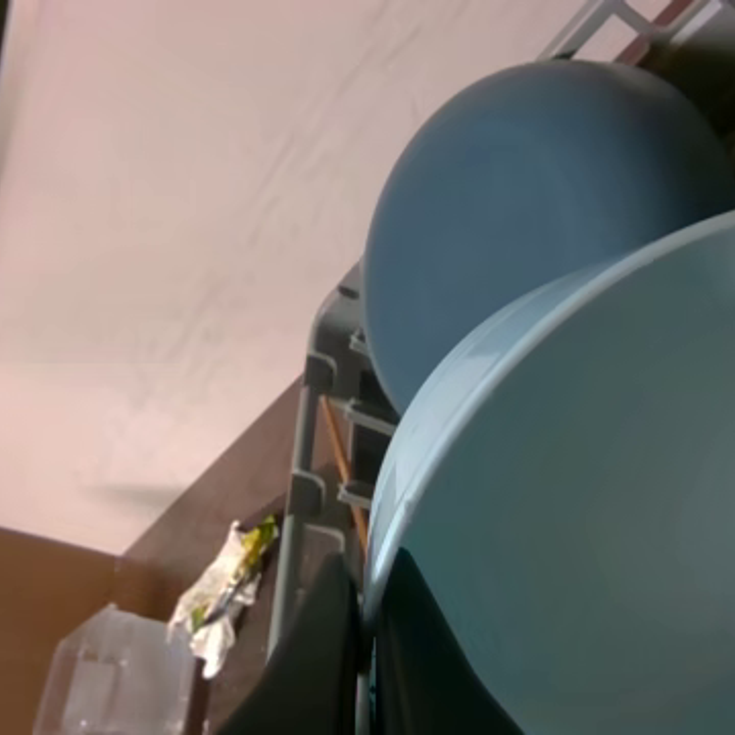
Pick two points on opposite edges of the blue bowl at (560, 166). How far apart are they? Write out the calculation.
Physical size ≈ 16.8 cm
Edges: (365, 290), (684, 98)
Size in the image = sqrt((684 - 365)^2 + (290 - 98)^2) = 372 px
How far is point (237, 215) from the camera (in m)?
0.594
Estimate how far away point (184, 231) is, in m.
0.613
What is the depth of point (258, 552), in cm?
64.9
